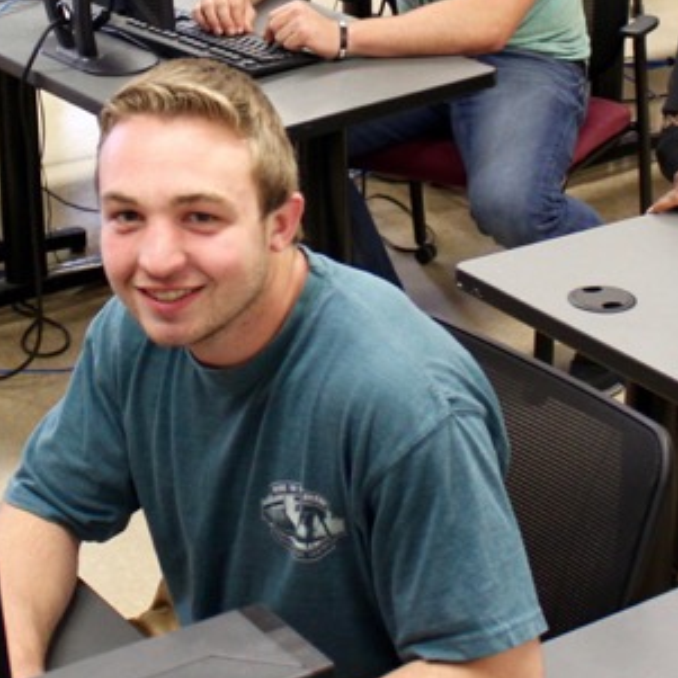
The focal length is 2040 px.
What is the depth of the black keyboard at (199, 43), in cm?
355.3
